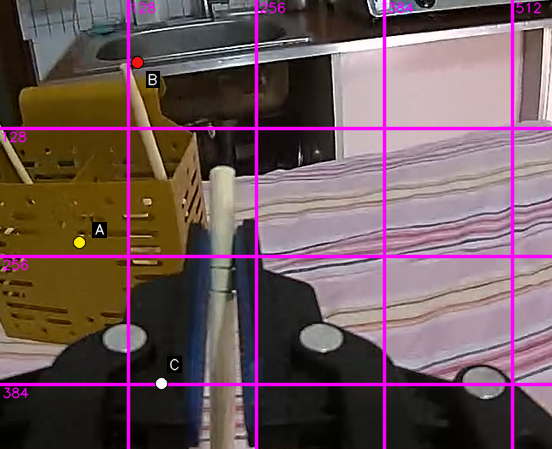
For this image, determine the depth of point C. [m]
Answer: About 0.07 meters.
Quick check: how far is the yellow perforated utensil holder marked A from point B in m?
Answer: About 0.81 meters.
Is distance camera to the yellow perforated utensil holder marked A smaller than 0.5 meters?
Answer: Yes.
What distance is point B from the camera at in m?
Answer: About 1.03 meters.
